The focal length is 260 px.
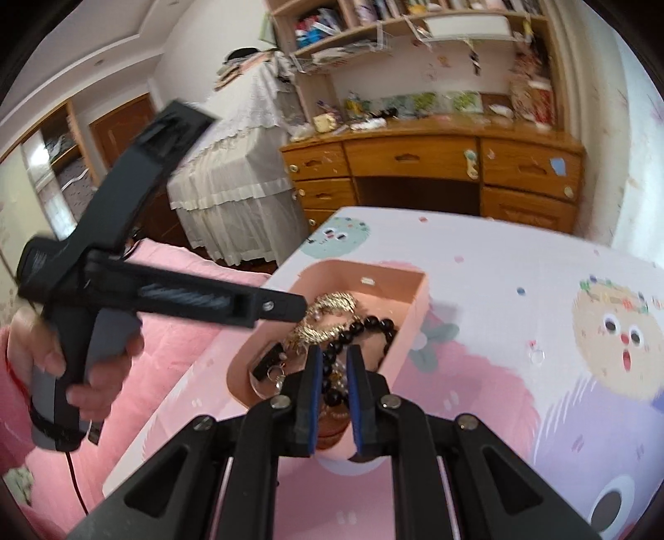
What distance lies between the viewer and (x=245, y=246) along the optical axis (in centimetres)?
157.3

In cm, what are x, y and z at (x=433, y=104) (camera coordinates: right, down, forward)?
(49.0, -89.4, 93.9)

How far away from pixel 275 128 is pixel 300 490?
133.7 cm

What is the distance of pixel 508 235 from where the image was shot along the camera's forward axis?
0.968 feet

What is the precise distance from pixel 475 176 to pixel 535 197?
0.21 metres

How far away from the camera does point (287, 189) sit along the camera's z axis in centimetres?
122.5

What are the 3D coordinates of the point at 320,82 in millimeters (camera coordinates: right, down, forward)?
(-69, -1092, 1041)

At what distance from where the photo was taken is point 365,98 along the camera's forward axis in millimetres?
1097

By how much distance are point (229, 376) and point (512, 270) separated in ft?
1.07

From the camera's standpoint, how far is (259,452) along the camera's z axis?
54 mm

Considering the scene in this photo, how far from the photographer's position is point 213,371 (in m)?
0.27

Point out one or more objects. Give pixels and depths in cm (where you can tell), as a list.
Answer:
- wooden desk (436, 166): 70.4 cm
- box (411, 316): 20.1 cm
- ring (538, 353)
- bracelet (357, 332)

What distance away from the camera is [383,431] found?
0.07 metres

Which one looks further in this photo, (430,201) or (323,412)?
(430,201)

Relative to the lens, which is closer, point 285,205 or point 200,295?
point 200,295

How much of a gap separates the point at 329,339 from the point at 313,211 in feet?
3.41

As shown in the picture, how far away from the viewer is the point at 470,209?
74.8cm

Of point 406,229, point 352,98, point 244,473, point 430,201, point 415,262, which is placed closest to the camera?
point 244,473
